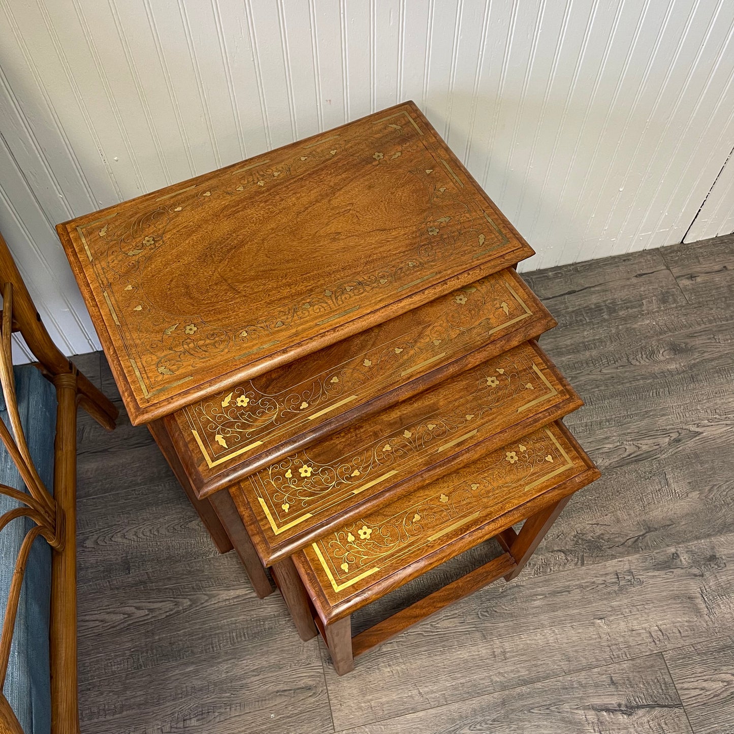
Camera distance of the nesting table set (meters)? Somewhere near 1.37 metres.
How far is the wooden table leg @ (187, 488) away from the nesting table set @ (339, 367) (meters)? Just about 0.40 metres.
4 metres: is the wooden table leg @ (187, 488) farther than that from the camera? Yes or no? No
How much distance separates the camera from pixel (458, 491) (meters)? It's about 1.38 metres away.
